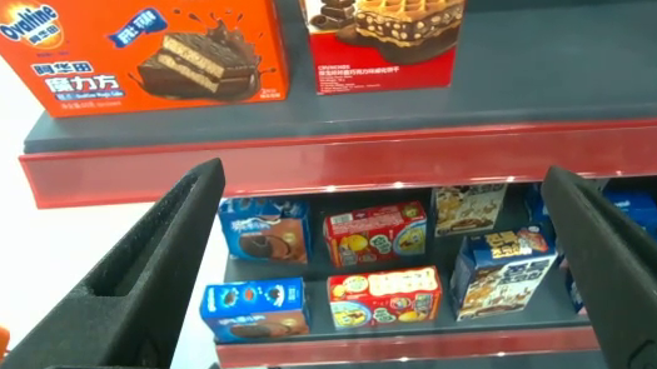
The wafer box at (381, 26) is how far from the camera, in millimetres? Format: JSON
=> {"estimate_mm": 242}
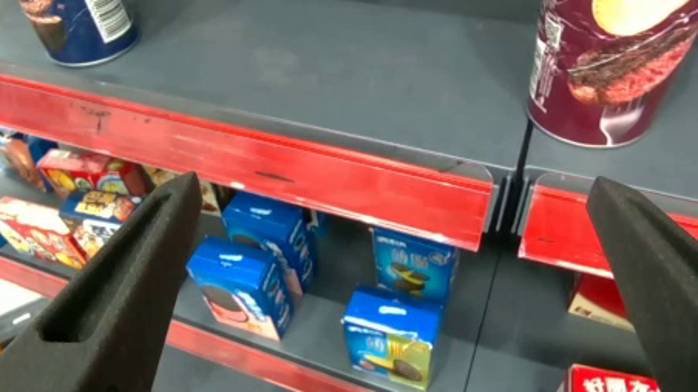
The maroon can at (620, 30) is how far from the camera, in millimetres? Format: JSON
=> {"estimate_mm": 212}
